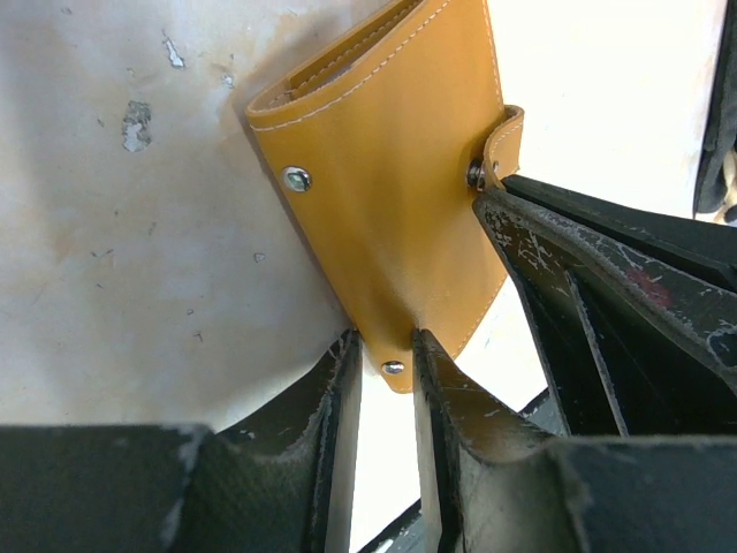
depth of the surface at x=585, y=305 11.8 cm
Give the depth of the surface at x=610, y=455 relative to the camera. 3.4 cm
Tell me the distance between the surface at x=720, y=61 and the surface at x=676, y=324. 39.2 cm
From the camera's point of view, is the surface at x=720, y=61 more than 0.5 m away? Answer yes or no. no
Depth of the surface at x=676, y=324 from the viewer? 8.9 cm
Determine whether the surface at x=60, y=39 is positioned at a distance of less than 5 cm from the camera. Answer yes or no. no
